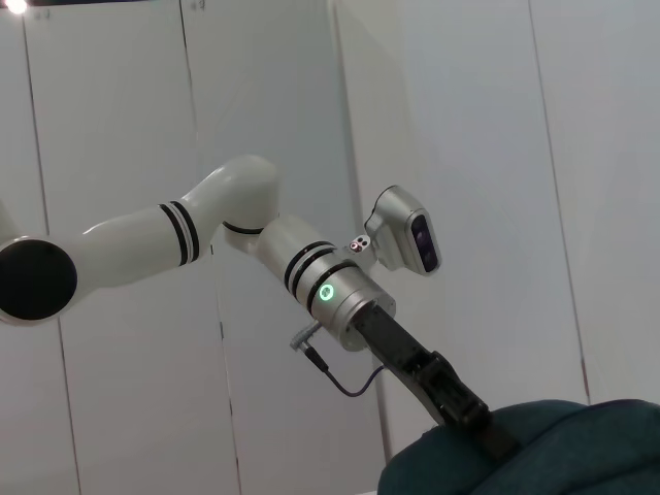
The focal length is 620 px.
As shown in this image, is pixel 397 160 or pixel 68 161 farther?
pixel 68 161

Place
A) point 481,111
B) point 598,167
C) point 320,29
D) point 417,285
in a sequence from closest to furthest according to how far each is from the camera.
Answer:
point 598,167 → point 481,111 → point 417,285 → point 320,29

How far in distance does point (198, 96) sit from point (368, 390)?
2.714 ft

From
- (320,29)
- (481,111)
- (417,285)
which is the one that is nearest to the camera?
(481,111)

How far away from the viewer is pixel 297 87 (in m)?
1.473

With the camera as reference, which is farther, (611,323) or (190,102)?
(190,102)

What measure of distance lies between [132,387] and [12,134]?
65.6cm

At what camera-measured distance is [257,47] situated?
1466mm

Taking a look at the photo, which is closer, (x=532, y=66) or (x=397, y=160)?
(x=532, y=66)

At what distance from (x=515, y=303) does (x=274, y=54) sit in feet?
2.939

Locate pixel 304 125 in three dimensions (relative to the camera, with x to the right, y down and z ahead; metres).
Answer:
(-0.076, -0.295, 1.481)

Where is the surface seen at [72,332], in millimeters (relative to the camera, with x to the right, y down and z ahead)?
(-631, 198, 1504)

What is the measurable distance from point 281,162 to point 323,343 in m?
0.460

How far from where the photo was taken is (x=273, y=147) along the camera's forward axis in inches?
58.66

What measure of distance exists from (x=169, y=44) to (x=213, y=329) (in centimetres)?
68.5

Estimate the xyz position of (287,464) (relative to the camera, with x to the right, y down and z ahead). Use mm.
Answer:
(-123, 533, 1556)

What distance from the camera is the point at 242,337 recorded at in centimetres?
153.7

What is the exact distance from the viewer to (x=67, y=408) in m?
1.511

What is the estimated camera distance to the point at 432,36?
3.179 ft

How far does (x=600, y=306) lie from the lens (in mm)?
706

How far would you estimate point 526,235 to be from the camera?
2.666 ft

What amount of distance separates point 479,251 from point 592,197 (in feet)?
0.832

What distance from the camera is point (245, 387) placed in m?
1.543
